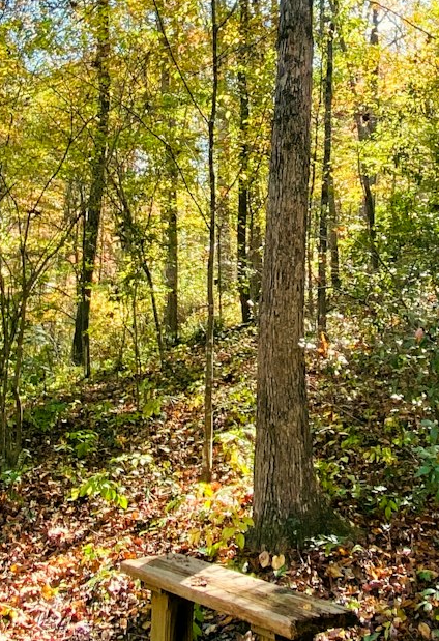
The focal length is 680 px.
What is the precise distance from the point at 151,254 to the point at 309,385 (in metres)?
4.21

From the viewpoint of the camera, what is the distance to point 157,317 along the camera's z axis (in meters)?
10.1

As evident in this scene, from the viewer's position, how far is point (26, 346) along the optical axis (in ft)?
24.3

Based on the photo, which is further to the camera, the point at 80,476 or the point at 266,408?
the point at 80,476

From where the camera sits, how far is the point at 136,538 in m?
4.97

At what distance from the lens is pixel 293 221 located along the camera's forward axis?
4.32 metres

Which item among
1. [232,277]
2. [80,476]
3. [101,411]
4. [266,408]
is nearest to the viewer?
[266,408]

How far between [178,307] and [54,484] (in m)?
5.90

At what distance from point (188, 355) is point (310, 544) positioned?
18.0 ft

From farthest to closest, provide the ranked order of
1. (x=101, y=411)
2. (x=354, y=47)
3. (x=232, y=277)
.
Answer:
(x=232, y=277) → (x=354, y=47) → (x=101, y=411)

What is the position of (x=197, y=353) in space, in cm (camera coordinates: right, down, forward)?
(-28, 39, 968)

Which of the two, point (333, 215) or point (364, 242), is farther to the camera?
point (333, 215)

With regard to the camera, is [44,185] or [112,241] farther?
[112,241]

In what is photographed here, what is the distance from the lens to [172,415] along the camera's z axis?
7388 millimetres

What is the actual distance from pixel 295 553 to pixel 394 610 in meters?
0.75

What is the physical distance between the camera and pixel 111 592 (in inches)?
179

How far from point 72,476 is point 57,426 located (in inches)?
59.1

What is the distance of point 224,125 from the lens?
8115mm

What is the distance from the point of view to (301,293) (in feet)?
14.2

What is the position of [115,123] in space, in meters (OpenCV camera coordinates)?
(-1.13, -2.17, 7.32)

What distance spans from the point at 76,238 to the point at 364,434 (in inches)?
172

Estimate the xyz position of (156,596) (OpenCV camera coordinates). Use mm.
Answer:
(-280, 1276, 3555)

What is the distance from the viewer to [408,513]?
14.6 feet
